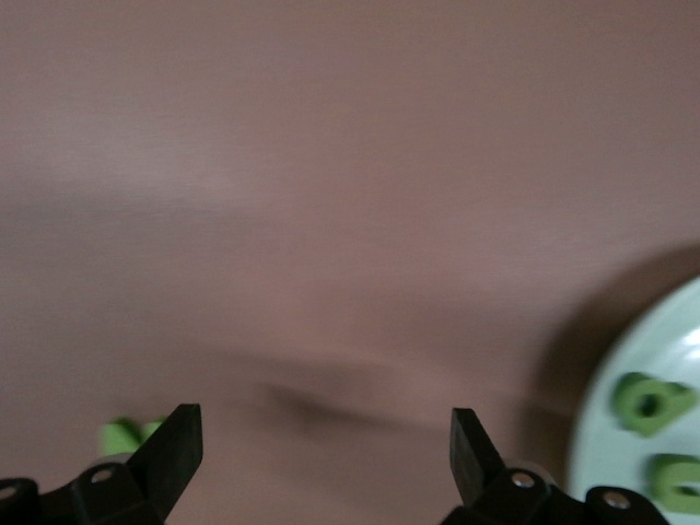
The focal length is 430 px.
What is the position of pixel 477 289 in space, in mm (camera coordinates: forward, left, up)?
(195, -57, -10)

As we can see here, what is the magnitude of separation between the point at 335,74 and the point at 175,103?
0.07 meters

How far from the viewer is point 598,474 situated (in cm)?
19.0

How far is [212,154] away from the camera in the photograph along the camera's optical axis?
0.636ft

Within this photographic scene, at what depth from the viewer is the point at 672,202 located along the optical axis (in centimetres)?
19.4

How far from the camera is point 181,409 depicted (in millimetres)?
143

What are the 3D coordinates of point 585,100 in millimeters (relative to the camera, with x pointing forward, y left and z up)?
(192, -106, 77)

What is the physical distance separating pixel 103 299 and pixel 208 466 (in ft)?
0.30

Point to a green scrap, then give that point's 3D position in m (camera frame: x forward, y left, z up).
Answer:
[129,435], at (0.195, 0.104, -0.078)

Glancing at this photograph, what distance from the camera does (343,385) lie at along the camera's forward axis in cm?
19.7

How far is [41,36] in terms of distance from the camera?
19.2cm

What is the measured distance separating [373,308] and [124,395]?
12.4cm

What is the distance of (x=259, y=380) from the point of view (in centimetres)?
19.7

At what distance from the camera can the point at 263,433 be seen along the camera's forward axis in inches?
7.80

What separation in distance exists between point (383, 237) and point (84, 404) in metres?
0.16
